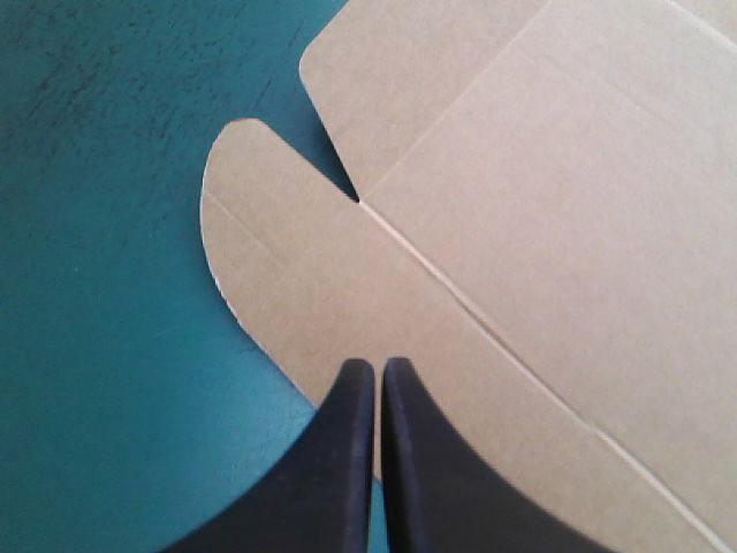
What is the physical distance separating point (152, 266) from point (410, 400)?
28.0 centimetres

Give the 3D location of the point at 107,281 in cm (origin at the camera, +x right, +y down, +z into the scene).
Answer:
(-15.4, 1.9, 34.0)

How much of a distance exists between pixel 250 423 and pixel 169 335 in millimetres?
69

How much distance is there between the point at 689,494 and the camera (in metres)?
0.280

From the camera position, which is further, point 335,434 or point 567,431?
point 567,431

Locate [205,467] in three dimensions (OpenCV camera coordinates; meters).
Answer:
(-0.085, 0.115, 0.302)

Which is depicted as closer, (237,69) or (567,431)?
(567,431)

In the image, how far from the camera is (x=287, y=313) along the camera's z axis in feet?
1.071

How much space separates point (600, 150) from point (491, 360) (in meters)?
0.140

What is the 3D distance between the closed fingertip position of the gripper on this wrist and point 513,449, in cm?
19.8

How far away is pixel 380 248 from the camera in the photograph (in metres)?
0.331

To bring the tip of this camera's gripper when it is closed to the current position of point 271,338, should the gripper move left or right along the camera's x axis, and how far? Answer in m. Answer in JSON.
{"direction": "left", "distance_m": 0.056}

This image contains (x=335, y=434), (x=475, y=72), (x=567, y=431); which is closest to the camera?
(x=335, y=434)

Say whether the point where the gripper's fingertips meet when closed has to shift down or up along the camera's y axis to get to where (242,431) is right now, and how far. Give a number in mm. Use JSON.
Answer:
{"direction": "down", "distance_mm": 66}

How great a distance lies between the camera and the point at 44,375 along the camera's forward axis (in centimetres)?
32.3

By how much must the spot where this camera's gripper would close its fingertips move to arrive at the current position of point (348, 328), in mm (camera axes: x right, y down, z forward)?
(-12, 12, 197)

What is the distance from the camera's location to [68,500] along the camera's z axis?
11.77 inches

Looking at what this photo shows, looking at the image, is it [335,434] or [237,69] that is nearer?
[335,434]

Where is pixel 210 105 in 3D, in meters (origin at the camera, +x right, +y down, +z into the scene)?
(-0.106, -0.097, 0.384)

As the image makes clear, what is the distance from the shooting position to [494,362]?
30.6 cm

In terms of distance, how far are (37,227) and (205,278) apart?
0.113 meters

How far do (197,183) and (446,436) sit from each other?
1.008 feet

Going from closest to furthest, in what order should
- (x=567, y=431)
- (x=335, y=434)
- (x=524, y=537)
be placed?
(x=524, y=537) < (x=335, y=434) < (x=567, y=431)

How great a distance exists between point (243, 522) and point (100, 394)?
29.0 centimetres

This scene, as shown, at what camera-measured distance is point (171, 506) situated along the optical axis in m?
0.296

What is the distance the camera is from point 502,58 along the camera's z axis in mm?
360

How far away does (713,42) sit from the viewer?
34.9 cm
